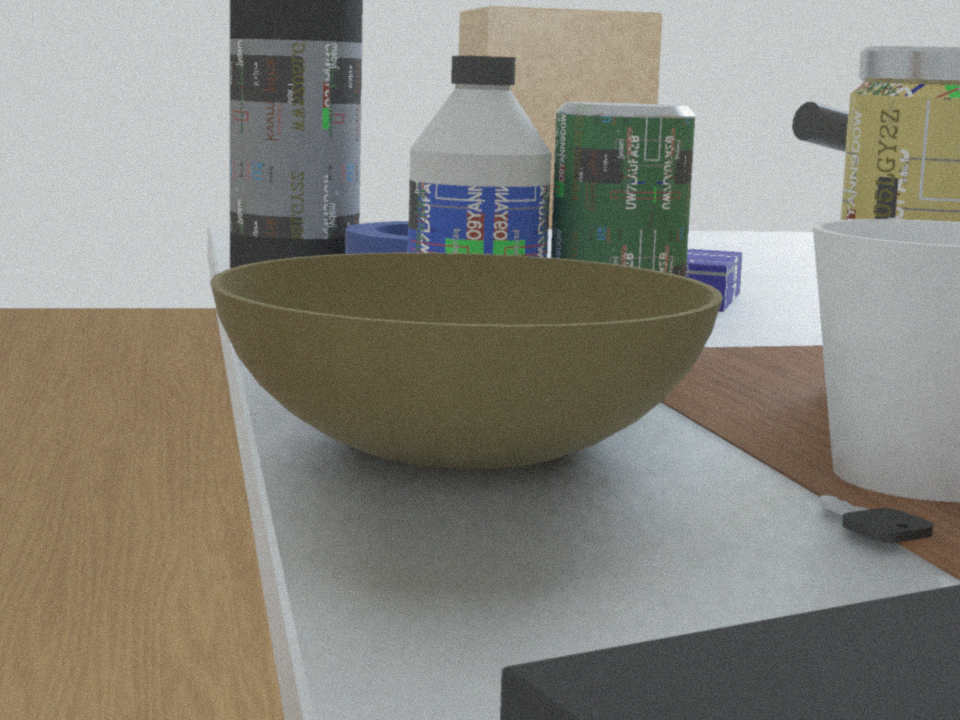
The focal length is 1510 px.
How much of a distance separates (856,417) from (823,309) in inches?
1.53

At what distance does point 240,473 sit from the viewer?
3022mm

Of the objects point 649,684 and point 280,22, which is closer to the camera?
point 649,684

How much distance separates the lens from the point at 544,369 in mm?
474

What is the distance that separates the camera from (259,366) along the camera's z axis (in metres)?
0.511

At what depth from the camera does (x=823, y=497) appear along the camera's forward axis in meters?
0.490

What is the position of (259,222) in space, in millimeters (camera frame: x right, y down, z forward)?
(-125, -78, 854)

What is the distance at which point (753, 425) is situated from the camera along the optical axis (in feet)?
1.974

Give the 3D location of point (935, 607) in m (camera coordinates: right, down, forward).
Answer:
(0.103, 0.056, 0.342)

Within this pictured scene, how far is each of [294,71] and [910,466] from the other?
0.459 meters

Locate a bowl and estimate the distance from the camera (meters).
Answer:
(464, 368), 0.470 meters

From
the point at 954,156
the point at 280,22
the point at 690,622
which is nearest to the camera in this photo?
the point at 690,622

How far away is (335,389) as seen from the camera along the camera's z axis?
1.601ft

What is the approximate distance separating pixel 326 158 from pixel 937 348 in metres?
0.448

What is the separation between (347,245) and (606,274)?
0.801 feet

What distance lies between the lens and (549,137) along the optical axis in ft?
10.161

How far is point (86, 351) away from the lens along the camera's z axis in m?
4.229

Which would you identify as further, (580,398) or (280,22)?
(280,22)
